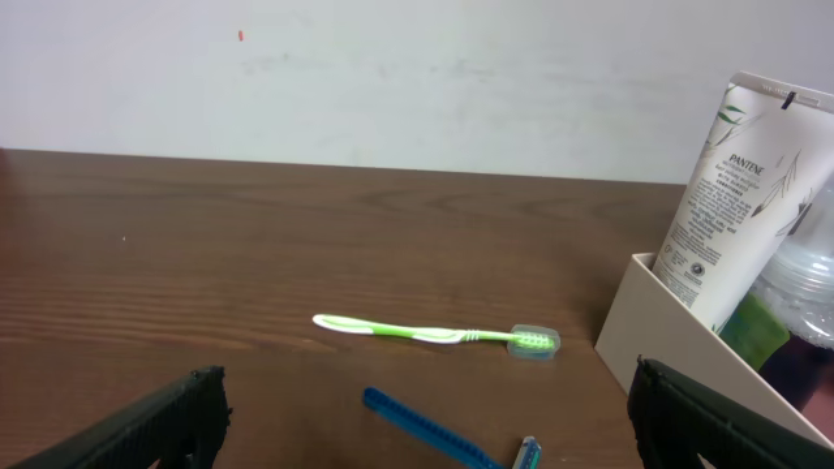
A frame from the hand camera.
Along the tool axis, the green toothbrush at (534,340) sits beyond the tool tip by eighteen centimetres.
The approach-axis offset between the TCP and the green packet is twelve centimetres.
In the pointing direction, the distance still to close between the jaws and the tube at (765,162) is fourteen centimetres.
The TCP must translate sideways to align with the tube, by eighteen centimetres right.
